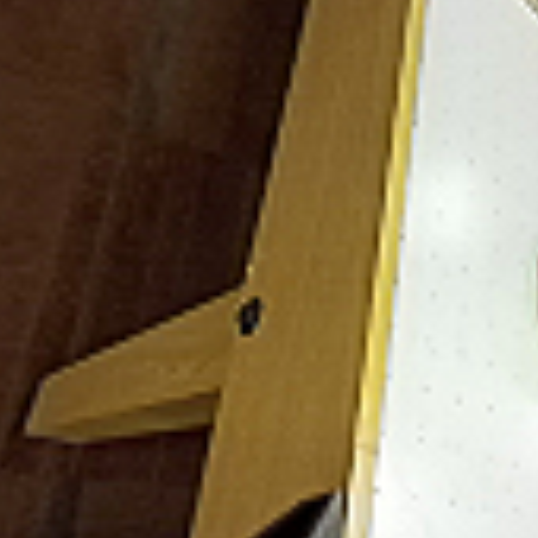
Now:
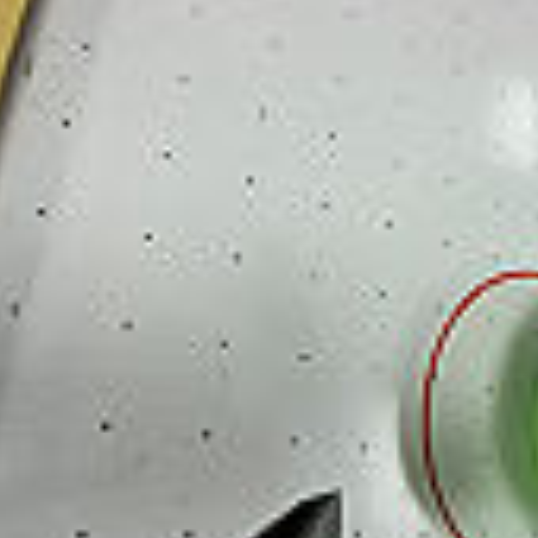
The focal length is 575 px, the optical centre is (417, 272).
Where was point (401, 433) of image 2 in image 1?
[532, 297]
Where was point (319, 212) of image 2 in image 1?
[494, 184]
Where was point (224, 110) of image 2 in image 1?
[459, 129]
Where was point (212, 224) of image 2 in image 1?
[459, 180]
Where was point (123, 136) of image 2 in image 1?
[428, 133]
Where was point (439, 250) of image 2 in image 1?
out of view
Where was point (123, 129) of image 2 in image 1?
[428, 131]
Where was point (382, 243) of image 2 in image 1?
[518, 205]
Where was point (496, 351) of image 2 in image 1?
out of view
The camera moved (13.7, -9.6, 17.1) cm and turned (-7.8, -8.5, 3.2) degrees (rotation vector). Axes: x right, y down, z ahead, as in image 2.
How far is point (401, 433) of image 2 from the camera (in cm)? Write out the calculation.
Match in image 1: (532, 297)
Lens distortion: small
Without the rotation = (532, 297) rotated by (7.8, 8.5, -3.2) degrees = (624, 209)
Parallax in y = 209 - 433 = -224 px
Pixels from centre = 209 - 272 = -63 px
Depth = (focal length × move down - pixels from centre × move ahead) / parallax = (575 × (-9.6) - (-63) × 17.1) / (-224) = (-5520 - (-1077.3)) / (-224) = -4442.7 / (-224) = 19.8 cm
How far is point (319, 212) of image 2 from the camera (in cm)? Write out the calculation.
Match in image 1: (494, 184)
Lens distortion: small
Without the rotation = (494, 184) rotated by (7.8, 8.5, -3.2) degrees = (580, 90)
Parallax in x = 580 - 319 = 261 px
Pixels from centre = 580 - 417 = 163 px
Depth = (focal length × move right - pixels from centre × move ahead) / parallax = (575 × 13.7 - 163 × 17.1) / 261 = (7877.5 - 2787.3) / 261 = 5090.2 / 261 = 19.5 cm
